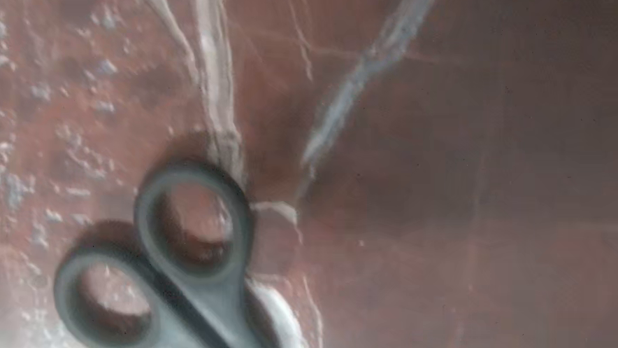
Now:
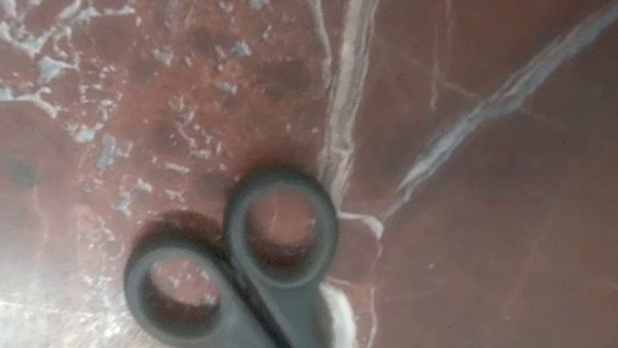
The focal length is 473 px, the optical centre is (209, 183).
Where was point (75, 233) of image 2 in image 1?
[5, 272]
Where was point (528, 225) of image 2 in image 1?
[461, 177]
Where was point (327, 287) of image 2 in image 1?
[255, 284]
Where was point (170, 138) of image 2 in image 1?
[65, 165]
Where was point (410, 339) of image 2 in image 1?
[364, 329]
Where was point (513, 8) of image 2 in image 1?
out of view
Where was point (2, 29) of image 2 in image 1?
out of view
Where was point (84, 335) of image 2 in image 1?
out of view
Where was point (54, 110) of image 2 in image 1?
out of view
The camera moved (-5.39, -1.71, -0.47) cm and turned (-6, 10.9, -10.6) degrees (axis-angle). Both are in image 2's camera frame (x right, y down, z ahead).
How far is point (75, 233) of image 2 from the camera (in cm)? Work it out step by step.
In image 1: (5, 272)
Lens distortion: small
With the camera's turn undone = (5, 272) rotated by (6, -10.9, 10.6) degrees = (-120, 177)
Parallax in x = -120 - 75 = -195 px
Pixels from centre = -120 - 209 = -329 px
Depth = (focal length * move right - pixels from centre * move ahead) / parallax = (473 * (-5.39) - (-329) * (-0.47)) / (-195) = (-2549.47 - 154.63) / (-195) = -2704.1 / (-195) = 13.9 cm
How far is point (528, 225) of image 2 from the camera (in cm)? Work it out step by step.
In image 1: (461, 177)
Lens distortion: small
With the camera's turn undone = (461, 177) rotated by (6, -10.9, 10.6) degrees = (357, 165)
Parallax in x = 357 - 528 = -171 px
Pixels from centre = 357 - 209 = 148 px
Depth = (focal length * move right - pixels from centre * move ahead) / parallax = (473 * (-5.39) - 148 * (-0.47)) / (-171) = (-2549.47 - (-69.56)) / (-171) = -2479.91 / (-171) = 14.5 cm
